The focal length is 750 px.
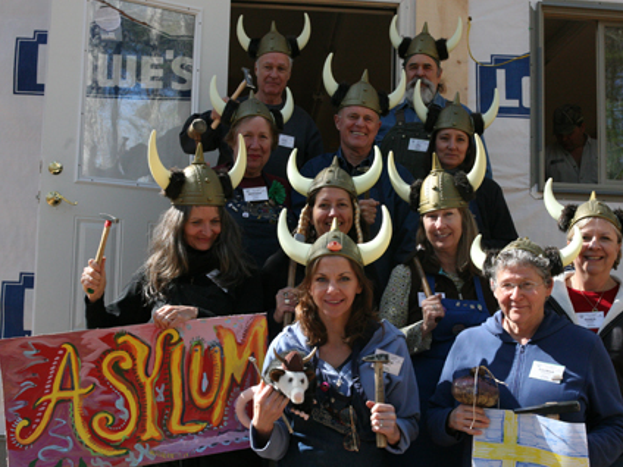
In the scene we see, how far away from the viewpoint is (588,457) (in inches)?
99.5

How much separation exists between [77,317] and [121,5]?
1980 millimetres

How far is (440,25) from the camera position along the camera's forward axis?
205 inches

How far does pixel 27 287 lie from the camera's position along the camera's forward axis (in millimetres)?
4910

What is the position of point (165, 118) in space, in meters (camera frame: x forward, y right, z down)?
(4.91, -0.94, -0.75)

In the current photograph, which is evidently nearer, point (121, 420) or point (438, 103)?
point (121, 420)

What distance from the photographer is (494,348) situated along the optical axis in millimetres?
2733

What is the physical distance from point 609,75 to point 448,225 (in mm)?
2814

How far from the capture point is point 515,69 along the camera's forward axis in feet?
17.1

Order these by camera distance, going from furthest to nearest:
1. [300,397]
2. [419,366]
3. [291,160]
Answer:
1. [291,160]
2. [419,366]
3. [300,397]

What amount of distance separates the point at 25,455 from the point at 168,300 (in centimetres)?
87

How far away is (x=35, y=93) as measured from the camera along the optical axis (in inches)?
199

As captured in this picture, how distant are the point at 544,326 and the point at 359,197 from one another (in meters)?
1.57

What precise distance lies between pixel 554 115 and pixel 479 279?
293cm

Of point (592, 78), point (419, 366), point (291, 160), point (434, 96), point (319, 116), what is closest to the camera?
point (419, 366)

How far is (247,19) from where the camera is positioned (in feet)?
24.6

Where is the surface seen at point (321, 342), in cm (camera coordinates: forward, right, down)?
(282, 4, 41)

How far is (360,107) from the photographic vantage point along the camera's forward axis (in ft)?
14.2

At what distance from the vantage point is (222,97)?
468 cm

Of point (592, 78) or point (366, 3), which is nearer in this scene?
point (366, 3)

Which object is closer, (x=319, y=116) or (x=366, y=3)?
(x=366, y=3)

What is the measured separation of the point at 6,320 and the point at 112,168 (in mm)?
1203

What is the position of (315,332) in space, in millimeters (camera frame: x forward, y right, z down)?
(2803, 14, 372)
